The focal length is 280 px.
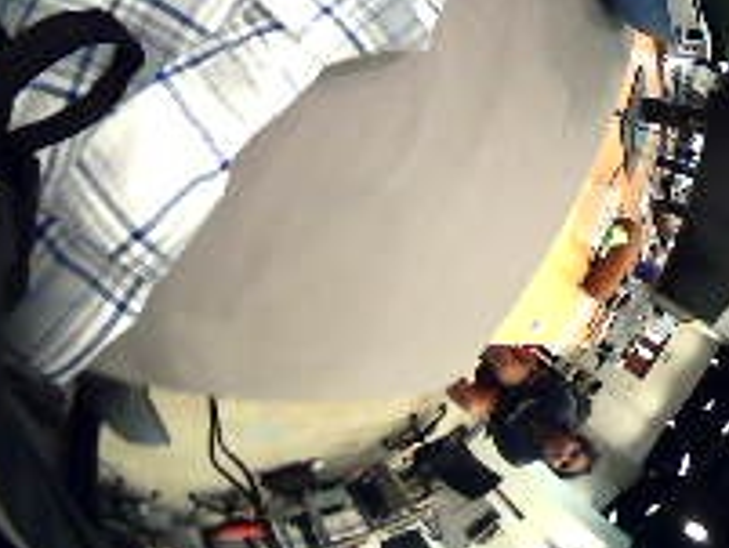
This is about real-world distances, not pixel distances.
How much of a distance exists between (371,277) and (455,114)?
88 millimetres

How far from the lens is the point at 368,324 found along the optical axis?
0.154m

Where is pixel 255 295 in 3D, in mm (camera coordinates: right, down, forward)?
(-44, 10, 112)

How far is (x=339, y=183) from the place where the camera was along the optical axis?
0.104m

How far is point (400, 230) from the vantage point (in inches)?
5.14

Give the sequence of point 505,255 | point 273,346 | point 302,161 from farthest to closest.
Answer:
point 505,255 > point 273,346 > point 302,161

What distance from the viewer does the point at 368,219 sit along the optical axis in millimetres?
119

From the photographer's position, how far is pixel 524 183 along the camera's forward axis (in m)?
0.165

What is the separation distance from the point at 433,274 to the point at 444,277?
0.036ft

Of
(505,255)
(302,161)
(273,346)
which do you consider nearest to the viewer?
(302,161)

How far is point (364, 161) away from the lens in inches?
4.06

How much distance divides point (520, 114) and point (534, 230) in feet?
0.335

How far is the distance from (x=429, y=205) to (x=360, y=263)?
0.044 metres

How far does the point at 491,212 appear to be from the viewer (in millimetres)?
159

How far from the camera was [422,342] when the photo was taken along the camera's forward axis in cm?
19.1

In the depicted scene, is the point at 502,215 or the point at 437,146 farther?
the point at 502,215

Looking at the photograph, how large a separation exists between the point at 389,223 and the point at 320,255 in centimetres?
3.5

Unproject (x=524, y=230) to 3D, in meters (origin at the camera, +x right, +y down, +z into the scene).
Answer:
(0.121, -0.029, 0.193)

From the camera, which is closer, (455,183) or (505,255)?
(455,183)

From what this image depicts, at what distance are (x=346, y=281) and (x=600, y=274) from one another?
65.6 centimetres

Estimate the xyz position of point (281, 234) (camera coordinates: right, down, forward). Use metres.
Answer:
(-0.032, -0.015, 0.104)

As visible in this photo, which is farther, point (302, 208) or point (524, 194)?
point (524, 194)

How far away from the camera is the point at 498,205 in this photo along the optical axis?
160mm
